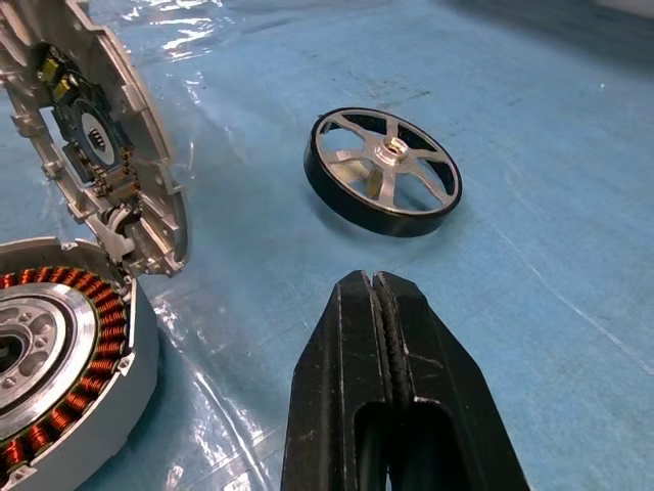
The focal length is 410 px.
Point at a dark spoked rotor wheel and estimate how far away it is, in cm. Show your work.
Location: (339, 179)
Edges: (311, 137), (453, 208)
Size in the image = √((453 − 311)² + (208 − 137)²) = 159 px
True size ≈ 8.1 cm
Depth = focal length × true size ÷ size in the image = 410 × 8.1 ÷ 159 = 20.9 cm
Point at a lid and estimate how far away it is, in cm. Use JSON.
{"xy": [55, 41], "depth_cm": 10.1}
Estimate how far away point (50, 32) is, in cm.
10.0
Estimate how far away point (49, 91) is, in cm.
12.7
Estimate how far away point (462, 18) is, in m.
0.445
